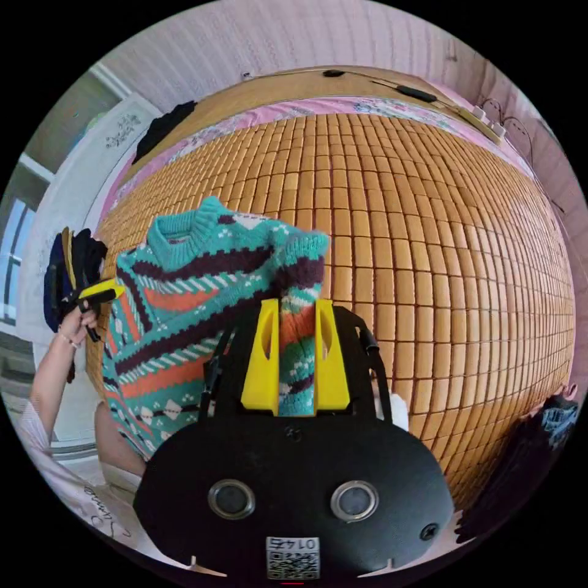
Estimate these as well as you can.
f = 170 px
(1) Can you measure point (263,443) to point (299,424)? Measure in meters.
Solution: 0.013 metres
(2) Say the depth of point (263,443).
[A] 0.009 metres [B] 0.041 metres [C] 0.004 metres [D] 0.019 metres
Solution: B
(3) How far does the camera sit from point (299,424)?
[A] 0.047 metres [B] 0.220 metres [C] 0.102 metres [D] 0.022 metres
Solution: A
